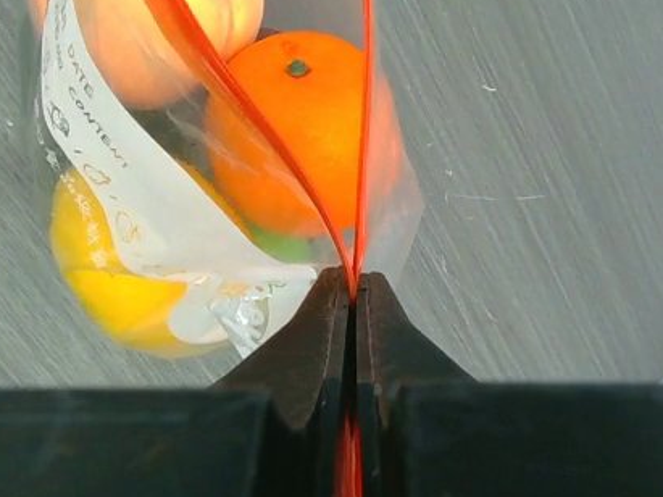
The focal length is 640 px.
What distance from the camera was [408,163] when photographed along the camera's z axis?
0.437 m

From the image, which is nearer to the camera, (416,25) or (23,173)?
(23,173)

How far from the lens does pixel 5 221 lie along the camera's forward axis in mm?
335

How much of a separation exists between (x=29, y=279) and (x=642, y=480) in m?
0.357

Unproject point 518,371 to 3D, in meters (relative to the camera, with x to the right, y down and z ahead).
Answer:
(0.149, 0.097, 0.504)

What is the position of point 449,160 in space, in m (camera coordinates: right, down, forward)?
(0.085, -0.064, 0.453)

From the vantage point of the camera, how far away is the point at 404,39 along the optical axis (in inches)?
16.73

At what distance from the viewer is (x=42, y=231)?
0.343 meters

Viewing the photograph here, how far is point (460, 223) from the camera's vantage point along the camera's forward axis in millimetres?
463

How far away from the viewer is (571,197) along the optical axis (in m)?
0.510

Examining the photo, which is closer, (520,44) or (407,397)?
(407,397)

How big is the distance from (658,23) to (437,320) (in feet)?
1.112

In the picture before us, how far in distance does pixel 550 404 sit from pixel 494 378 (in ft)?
1.583

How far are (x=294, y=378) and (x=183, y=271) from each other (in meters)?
0.095

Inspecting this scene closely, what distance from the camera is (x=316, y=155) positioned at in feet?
0.723

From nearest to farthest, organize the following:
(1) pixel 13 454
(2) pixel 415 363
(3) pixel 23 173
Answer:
(1) pixel 13 454 < (2) pixel 415 363 < (3) pixel 23 173

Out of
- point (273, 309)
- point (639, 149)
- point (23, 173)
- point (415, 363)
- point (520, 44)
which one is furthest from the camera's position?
point (639, 149)

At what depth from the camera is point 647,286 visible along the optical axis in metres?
0.564

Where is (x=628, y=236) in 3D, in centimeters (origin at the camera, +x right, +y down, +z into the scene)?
(26.1, -1.1, 54.5)

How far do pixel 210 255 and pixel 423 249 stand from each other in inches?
11.79

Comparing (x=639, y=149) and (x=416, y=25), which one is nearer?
(x=416, y=25)

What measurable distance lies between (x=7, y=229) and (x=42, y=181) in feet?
0.100

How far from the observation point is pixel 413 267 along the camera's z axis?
44.8 centimetres
